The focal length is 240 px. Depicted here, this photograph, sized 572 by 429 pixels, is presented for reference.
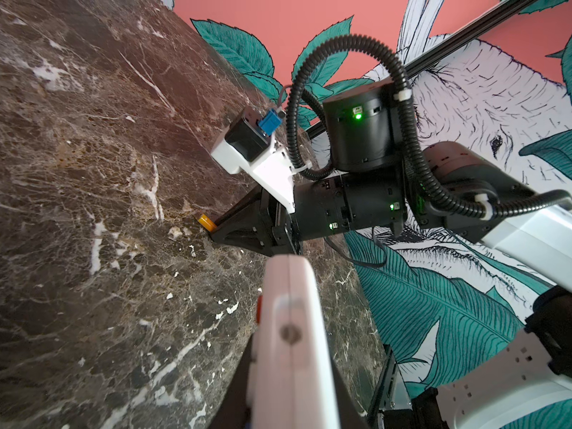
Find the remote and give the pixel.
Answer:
[294, 334]

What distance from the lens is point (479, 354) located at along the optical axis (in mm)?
655

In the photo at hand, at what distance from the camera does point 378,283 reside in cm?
78.4

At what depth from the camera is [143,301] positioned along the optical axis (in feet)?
0.656

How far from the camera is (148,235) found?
22.3 cm

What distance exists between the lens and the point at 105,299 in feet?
0.585

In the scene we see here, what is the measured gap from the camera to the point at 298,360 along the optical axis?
0.062 m

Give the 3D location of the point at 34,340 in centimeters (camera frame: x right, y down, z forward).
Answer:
(-14.7, 6.9, 14.2)

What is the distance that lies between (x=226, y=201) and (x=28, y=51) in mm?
222

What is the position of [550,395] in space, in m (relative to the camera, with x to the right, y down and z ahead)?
(0.315, 0.201, 0.295)

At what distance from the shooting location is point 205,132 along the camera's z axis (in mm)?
355

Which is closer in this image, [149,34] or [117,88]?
[117,88]

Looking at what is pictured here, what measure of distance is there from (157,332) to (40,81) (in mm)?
213

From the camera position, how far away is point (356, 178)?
23.1 cm

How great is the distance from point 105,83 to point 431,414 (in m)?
0.632

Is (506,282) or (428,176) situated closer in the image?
(428,176)

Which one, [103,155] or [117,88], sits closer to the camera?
[103,155]

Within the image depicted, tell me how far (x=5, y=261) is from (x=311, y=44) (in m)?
0.670
